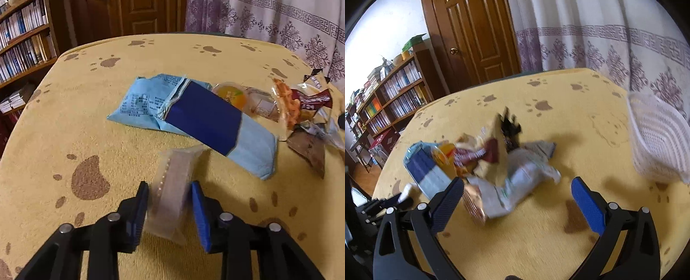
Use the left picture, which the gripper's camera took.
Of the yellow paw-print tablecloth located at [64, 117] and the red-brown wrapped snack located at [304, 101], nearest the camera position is the red-brown wrapped snack.
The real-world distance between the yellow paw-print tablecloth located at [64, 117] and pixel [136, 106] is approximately 0.112 metres.
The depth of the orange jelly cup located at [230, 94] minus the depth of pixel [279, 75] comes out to -0.121 metres.
